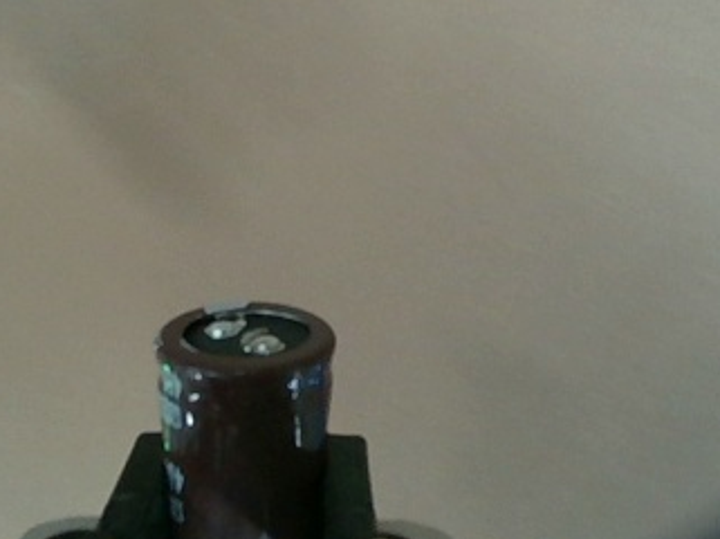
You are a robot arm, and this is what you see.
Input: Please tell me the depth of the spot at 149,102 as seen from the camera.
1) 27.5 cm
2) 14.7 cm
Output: 1)
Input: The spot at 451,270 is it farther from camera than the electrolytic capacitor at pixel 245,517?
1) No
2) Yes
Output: 2)
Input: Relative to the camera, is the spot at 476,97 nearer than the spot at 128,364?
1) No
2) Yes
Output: 2)
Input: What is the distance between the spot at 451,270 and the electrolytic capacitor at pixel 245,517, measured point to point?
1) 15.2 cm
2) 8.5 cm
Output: 1)
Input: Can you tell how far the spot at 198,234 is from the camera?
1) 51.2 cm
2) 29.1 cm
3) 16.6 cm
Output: 2)
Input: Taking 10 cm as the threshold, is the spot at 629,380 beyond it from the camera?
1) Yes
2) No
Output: 1)
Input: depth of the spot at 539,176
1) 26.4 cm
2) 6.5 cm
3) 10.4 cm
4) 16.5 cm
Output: 1)
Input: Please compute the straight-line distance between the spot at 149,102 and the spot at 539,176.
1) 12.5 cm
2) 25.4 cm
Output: 1)
